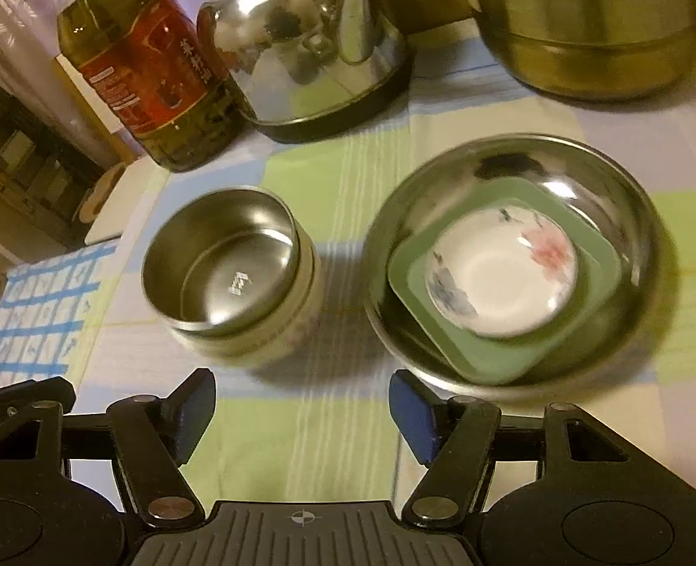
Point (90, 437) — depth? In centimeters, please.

About 7.9 cm.

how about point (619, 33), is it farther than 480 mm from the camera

No.

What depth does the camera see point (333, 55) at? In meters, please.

About 0.415 m.

